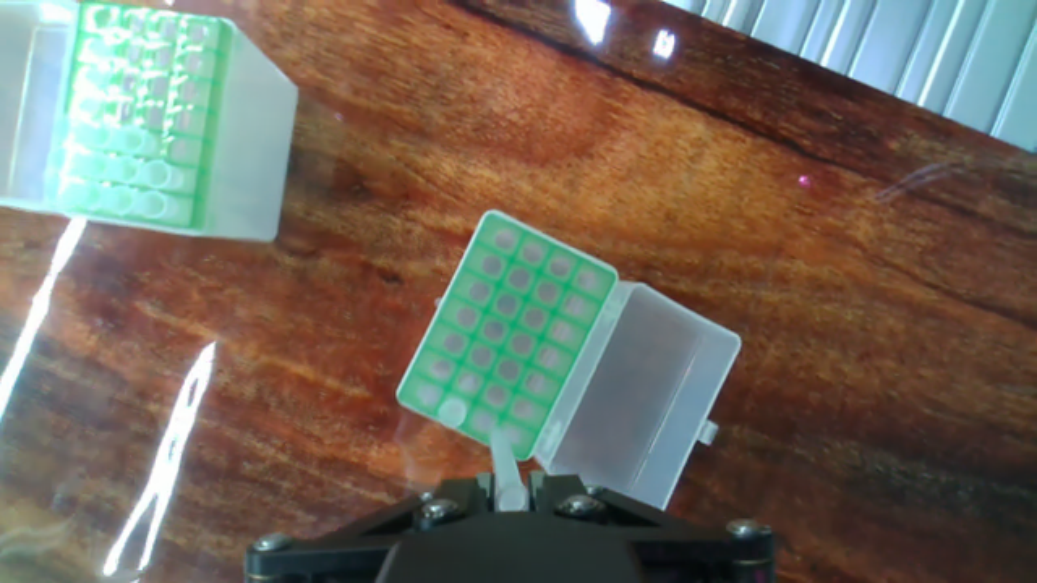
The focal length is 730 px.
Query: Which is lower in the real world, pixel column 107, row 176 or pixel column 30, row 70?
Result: pixel column 30, row 70
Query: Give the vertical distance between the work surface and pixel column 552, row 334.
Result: about 5 in
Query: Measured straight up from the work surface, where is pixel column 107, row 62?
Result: about 5 in
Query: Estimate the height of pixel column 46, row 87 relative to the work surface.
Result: about 2 in
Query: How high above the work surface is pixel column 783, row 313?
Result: about 0 in
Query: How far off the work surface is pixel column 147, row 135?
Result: about 6 in
